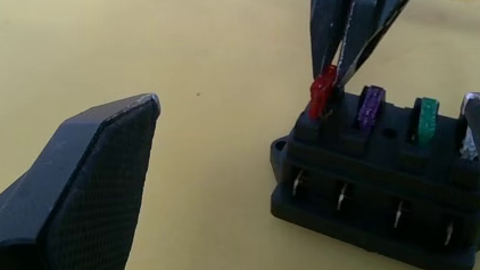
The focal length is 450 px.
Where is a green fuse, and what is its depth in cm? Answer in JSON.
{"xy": [429, 106], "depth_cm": 15.0}
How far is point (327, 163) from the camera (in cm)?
15.2
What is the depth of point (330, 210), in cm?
15.4
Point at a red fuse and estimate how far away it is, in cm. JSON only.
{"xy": [322, 87], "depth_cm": 15.5}
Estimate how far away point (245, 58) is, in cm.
22.9
